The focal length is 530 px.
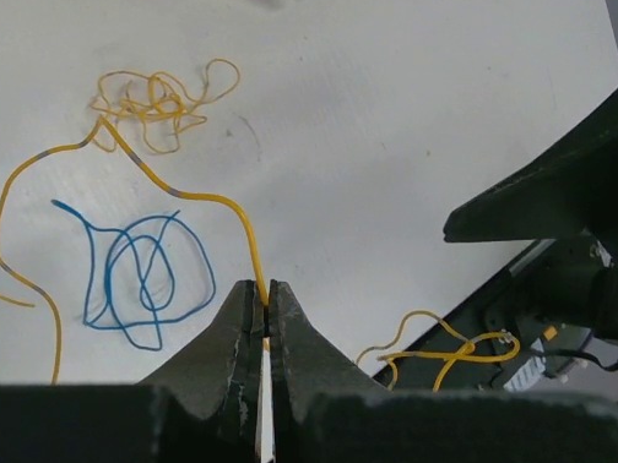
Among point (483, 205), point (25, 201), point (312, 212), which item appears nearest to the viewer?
point (483, 205)

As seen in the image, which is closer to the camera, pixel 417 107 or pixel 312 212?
pixel 312 212

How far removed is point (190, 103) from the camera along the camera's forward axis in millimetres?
347

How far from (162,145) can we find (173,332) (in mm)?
123

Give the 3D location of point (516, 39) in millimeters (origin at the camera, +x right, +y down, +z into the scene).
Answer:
(199, -184, 521)

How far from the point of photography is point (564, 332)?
573 mm

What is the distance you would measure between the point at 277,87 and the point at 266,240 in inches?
4.36

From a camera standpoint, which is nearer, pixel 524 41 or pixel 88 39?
pixel 88 39

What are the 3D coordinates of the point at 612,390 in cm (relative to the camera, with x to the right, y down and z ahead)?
(29.0, 15.2, 52.8)

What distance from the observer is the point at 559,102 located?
561mm

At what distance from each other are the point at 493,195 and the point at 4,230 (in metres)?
0.257

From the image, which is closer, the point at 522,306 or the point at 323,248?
the point at 323,248

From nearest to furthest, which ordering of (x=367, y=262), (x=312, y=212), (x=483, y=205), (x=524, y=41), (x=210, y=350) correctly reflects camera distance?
(x=210, y=350), (x=483, y=205), (x=312, y=212), (x=367, y=262), (x=524, y=41)

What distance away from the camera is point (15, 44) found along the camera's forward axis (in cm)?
28.9

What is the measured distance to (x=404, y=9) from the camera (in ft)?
1.453

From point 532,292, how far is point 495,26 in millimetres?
259

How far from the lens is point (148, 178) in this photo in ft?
1.096

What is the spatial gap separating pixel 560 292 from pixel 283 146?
0.317 metres

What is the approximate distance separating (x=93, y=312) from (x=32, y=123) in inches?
4.66

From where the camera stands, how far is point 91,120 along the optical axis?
1.029ft

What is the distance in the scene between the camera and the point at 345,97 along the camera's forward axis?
0.415 metres

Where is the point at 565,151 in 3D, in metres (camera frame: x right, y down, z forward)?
(0.100, -0.031, 0.213)

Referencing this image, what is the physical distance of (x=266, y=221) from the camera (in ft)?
1.253
